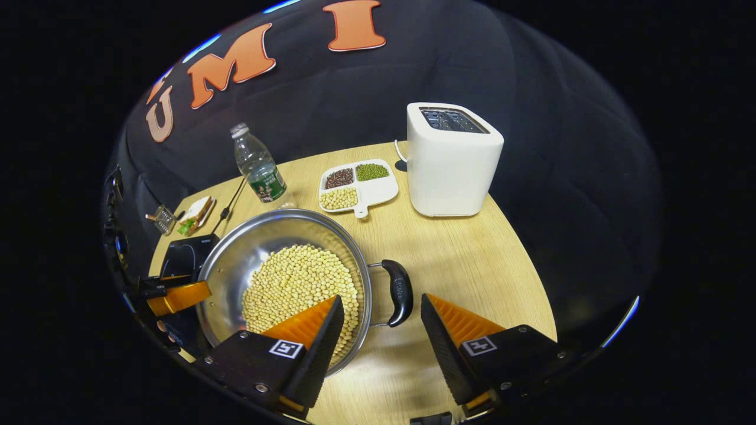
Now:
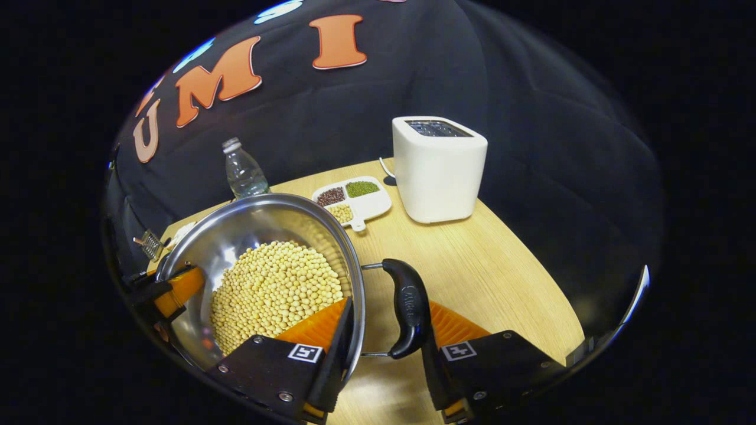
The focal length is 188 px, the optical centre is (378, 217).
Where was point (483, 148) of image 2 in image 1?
[498, 146]
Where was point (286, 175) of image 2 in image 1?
[298, 153]
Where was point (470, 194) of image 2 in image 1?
[479, 192]
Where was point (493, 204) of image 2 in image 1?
[503, 201]
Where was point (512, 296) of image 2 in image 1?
[500, 302]
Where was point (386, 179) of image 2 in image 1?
[398, 163]
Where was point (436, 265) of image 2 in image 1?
[431, 260]
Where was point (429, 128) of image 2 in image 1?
[445, 118]
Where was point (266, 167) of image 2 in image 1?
[276, 147]
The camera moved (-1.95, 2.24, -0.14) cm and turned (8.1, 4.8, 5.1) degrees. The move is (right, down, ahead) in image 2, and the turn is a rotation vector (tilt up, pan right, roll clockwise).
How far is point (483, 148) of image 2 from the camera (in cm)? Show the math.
Same point in image 1: (498, 146)
Lens distortion: too large to triangulate
Depth by eye ≈ 22.0 cm
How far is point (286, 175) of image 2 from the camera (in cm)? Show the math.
Same point in image 1: (298, 153)
Lens distortion: too large to triangulate
Depth by eye ≈ 57.3 cm
